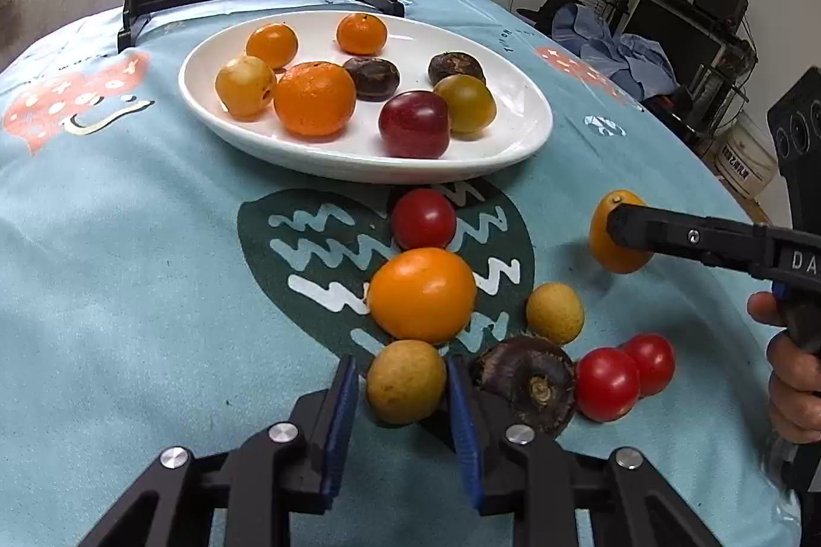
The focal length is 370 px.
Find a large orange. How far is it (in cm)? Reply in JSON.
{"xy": [421, 294], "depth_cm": 12.3}
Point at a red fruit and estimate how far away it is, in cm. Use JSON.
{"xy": [607, 373], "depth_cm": 12.0}
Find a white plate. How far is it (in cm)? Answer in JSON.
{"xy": [348, 157], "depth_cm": 14.3}
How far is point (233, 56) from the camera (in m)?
0.22
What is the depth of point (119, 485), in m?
0.08
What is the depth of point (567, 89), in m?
0.33
